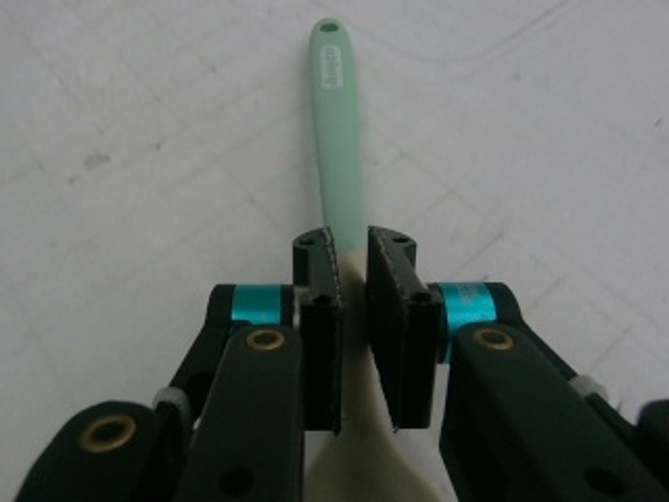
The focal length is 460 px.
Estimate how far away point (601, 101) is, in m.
0.153
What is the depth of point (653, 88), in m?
0.155
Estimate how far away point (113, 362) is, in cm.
11.5
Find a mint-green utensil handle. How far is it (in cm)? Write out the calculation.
Pixel: (337, 126)
Opposite edges: (316, 149), (357, 146)
Apparent span = √((357 - 316)² + (149 - 146)²) = 41 px
Physical span ≈ 1.3 cm
Distance = focal length · physical span / apparent span = 460 · 1.3 / 41 = 14.6 cm
